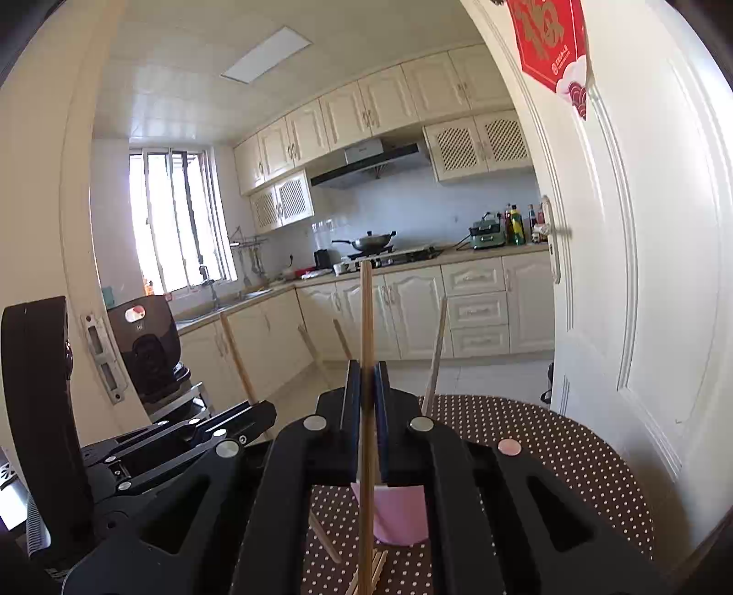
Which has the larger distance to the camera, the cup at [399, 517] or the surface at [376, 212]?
It's the surface at [376, 212].
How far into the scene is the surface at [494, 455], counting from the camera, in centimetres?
The surface at [494, 455] sits about 6.6 centimetres away.
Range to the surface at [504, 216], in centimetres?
Estimated at 181.7 centimetres.
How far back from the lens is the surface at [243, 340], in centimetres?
Its depth is about 174.6 centimetres.
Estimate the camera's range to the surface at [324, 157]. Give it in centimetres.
The camera is 206.4 centimetres from the surface at [324, 157].
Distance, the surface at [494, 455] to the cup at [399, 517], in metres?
About 0.190 metres apart.
